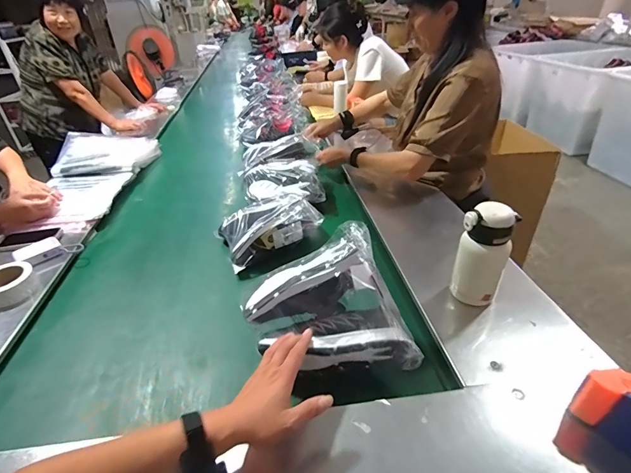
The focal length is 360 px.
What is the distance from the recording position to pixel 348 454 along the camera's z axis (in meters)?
0.485

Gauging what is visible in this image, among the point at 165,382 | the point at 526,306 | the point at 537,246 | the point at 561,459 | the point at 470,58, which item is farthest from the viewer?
the point at 537,246

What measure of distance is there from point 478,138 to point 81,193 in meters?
1.268

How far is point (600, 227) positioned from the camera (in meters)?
2.048

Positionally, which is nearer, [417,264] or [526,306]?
[526,306]

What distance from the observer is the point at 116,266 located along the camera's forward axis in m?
0.878

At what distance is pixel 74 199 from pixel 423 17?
1.183m

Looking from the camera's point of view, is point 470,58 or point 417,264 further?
point 417,264

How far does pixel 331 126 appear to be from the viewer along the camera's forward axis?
1418mm

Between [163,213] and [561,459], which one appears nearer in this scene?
[561,459]

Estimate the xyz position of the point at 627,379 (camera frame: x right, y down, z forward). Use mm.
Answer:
(392, 181, 481)

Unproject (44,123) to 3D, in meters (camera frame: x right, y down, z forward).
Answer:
(-1.348, -0.564, 1.689)

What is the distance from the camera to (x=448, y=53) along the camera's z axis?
0.983 m

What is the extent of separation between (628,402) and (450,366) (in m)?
0.207

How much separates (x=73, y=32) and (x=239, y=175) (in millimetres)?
1233

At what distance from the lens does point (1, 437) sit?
0.522 m

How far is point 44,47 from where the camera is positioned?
5.039 ft

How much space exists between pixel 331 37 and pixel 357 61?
0.564ft

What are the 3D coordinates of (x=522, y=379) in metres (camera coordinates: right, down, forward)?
(0.316, 0.219, 0.574)

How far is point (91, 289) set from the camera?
0.807 metres

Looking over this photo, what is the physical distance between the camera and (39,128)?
1710mm

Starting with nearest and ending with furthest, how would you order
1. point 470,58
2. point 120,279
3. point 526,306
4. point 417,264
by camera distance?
point 526,306
point 120,279
point 470,58
point 417,264

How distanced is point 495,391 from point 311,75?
255.3cm
